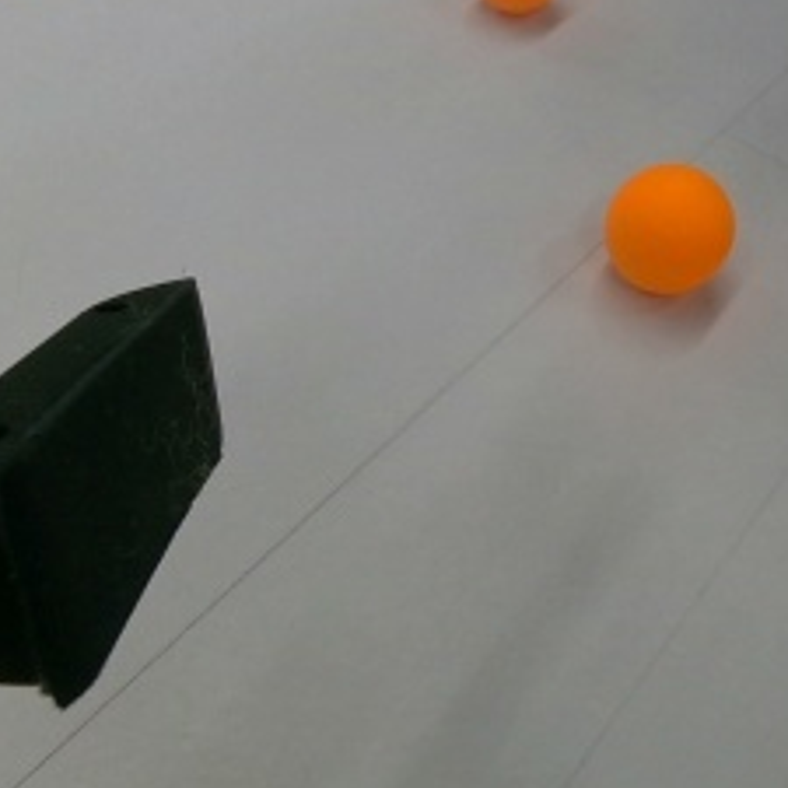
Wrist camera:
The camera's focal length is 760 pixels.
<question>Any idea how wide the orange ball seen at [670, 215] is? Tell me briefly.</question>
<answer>About 3.8 cm across.</answer>
